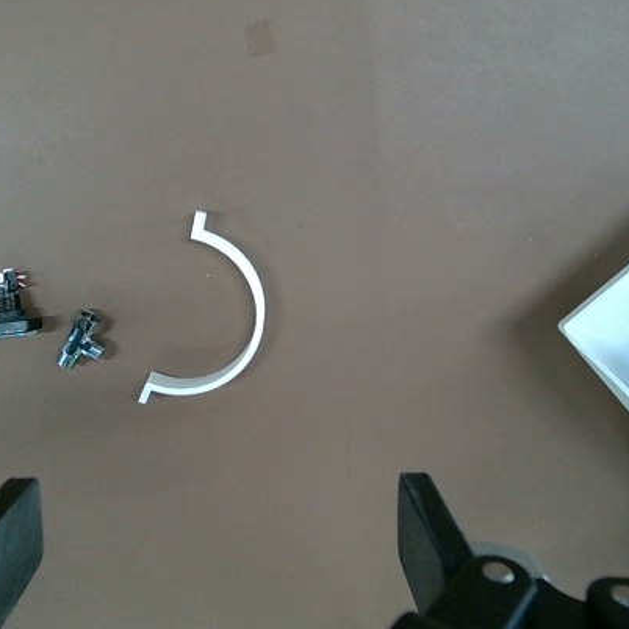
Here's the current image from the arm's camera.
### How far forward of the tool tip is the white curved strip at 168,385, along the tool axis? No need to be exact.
42 cm

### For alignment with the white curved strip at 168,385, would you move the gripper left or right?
left

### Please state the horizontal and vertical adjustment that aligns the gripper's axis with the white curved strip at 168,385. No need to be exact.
left by 8 cm, down by 10 cm

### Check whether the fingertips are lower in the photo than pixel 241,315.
yes

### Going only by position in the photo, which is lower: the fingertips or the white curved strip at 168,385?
the fingertips

